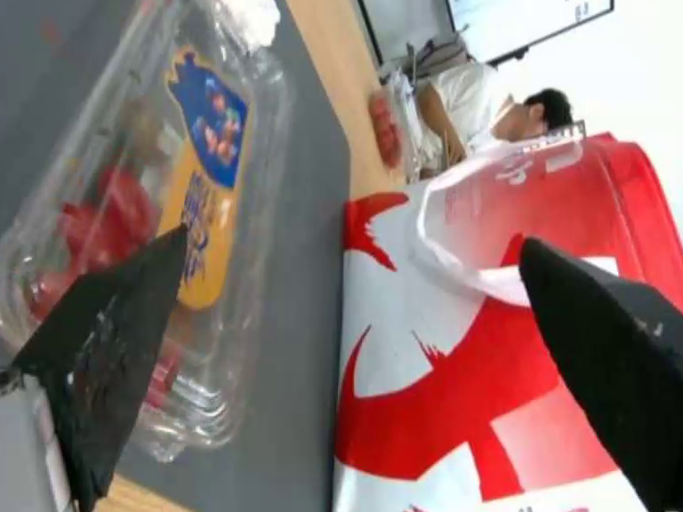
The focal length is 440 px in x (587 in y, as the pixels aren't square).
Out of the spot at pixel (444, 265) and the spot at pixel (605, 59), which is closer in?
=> spot at pixel (444, 265)
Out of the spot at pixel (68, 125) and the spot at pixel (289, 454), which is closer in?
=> spot at pixel (68, 125)
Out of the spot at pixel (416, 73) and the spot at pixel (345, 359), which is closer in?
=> spot at pixel (345, 359)
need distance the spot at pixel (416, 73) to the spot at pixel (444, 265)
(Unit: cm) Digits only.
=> 212.8
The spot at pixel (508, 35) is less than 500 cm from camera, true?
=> Yes
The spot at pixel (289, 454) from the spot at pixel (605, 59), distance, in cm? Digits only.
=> 337.2
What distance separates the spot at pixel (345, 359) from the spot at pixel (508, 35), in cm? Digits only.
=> 337.6
